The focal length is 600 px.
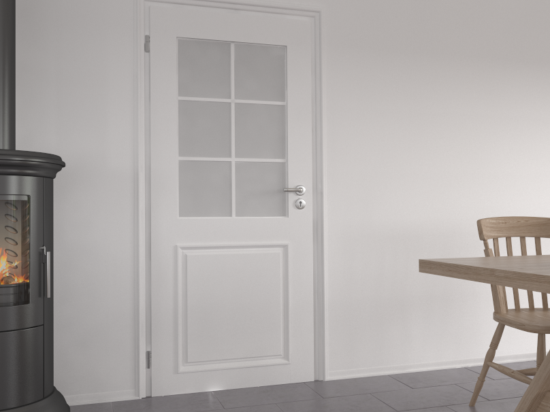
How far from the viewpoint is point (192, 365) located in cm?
315

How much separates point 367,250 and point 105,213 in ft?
4.76

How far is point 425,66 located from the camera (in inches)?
140

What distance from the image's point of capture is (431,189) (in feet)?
11.7

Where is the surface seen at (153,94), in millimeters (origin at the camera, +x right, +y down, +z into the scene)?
(-624, -575, 3113)

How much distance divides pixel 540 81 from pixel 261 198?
78.0 inches

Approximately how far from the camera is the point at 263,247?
327 cm

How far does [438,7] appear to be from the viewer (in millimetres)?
3594

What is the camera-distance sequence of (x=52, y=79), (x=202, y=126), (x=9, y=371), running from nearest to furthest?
(x=9, y=371) → (x=52, y=79) → (x=202, y=126)

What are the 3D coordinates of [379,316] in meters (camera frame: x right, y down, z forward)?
(0.60, 0.63, 3.44)

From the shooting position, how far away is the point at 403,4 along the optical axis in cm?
353

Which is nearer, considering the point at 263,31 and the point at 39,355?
the point at 39,355

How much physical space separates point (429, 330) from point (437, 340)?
0.08 meters

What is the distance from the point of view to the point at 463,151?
3.62 metres

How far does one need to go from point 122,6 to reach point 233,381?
202cm

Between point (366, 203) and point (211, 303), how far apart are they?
104cm

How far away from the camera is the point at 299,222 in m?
3.33

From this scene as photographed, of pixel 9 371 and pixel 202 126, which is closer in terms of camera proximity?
pixel 9 371

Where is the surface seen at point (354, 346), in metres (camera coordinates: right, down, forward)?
(0.45, 0.79, 3.40)

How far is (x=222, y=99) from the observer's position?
3.23 m

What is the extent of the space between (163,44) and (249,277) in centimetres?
130

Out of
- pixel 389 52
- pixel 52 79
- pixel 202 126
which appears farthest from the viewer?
pixel 389 52
